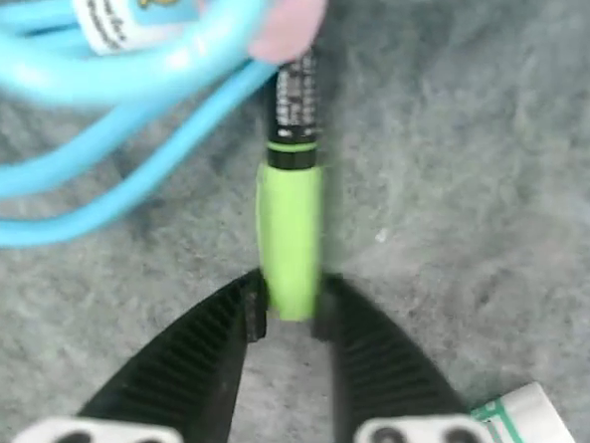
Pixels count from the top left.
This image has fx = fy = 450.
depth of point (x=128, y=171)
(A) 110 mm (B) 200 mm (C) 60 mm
(A) 110 mm
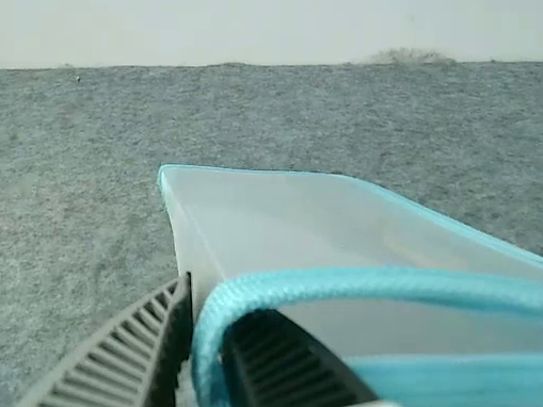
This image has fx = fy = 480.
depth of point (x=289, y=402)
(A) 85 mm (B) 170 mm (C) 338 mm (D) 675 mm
(A) 85 mm
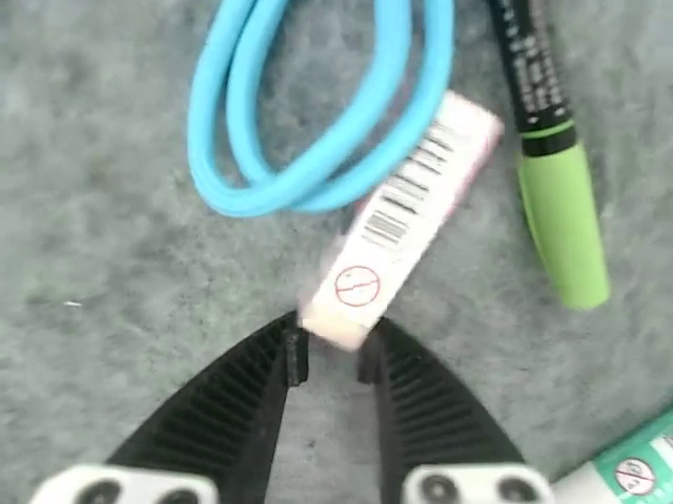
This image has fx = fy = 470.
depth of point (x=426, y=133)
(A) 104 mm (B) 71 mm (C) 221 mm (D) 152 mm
(A) 104 mm
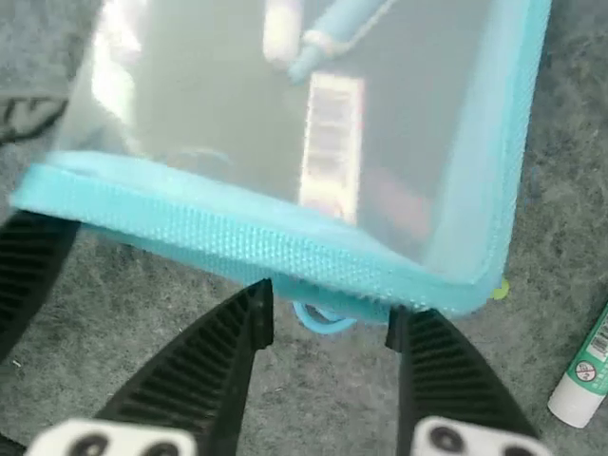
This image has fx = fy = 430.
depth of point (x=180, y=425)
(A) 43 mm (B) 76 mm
(B) 76 mm
